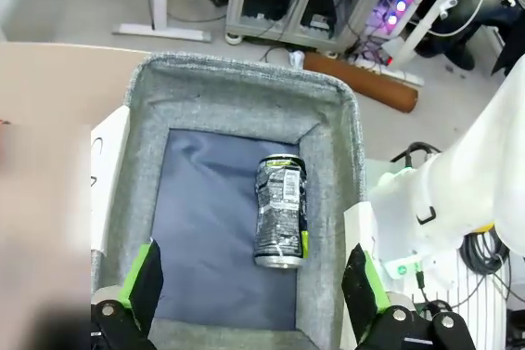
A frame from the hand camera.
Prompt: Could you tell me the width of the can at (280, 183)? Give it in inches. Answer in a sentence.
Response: From the image, the width of the can at (280, 183) is estimated at 1.9 inches.

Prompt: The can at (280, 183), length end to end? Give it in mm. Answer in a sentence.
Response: Measured end to end, the can at (280, 183) is approximately 114 millimetres.

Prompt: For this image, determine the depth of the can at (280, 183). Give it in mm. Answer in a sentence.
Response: In this image, the depth of the can at (280, 183) is roughly 335 millimetres.

